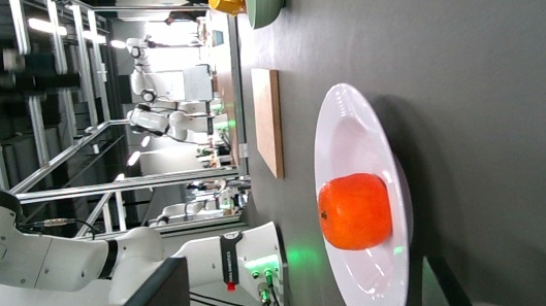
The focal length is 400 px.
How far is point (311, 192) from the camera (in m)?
0.641
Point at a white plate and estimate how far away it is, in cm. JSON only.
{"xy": [352, 143], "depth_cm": 40.2}
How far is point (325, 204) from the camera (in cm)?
34.3
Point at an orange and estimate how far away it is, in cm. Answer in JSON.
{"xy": [354, 204], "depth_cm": 32.4}
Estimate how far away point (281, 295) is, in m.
0.981
